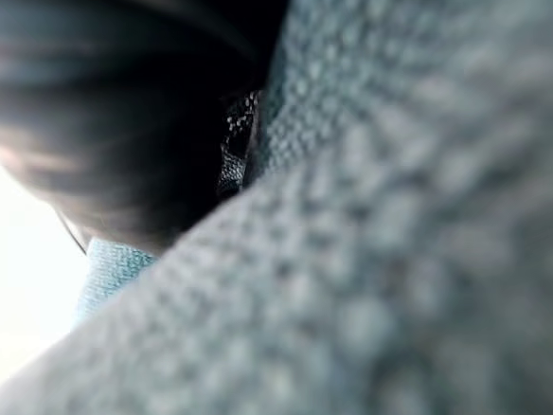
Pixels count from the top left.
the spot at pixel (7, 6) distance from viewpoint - 3 centimeters.
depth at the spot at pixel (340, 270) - 3 centimeters.
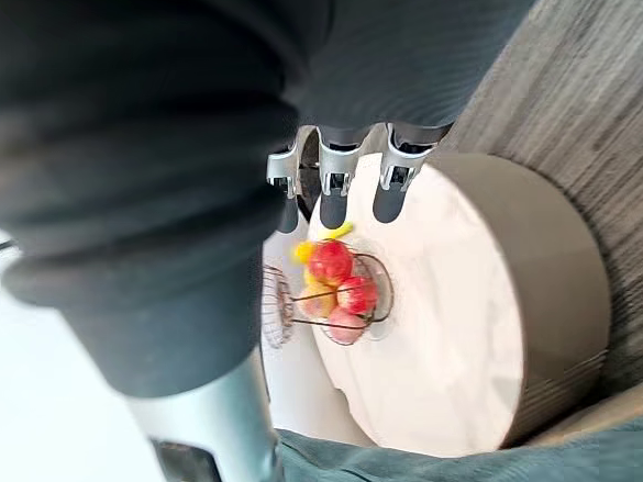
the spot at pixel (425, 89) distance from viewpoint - 8 centimeters.
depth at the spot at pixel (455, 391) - 51 centimeters.
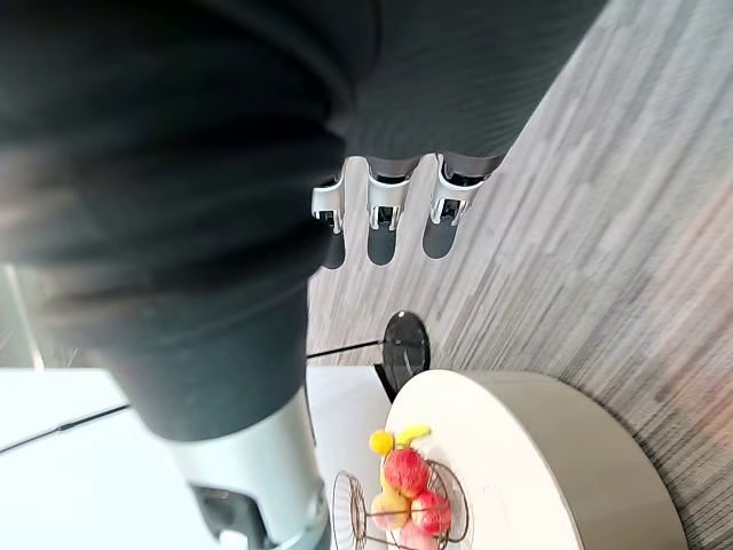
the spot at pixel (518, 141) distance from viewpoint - 88 centimeters.
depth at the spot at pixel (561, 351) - 75 centimeters.
